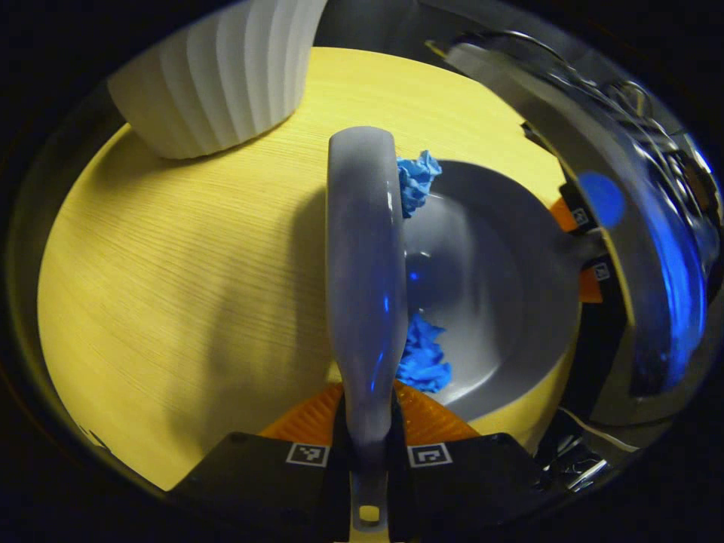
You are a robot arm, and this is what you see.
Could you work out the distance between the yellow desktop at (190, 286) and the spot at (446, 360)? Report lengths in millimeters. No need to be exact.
217 millimeters

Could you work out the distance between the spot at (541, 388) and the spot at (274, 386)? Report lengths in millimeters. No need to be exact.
270 millimeters

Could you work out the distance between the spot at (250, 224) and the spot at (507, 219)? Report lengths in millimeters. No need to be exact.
224 millimeters

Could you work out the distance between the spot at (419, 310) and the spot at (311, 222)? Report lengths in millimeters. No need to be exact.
117 millimeters

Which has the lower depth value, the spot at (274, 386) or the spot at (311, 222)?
The spot at (274, 386)

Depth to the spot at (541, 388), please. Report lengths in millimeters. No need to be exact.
182 millimeters

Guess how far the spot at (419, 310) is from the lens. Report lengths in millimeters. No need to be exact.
178 millimeters

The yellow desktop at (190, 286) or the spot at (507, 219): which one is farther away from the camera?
The spot at (507, 219)

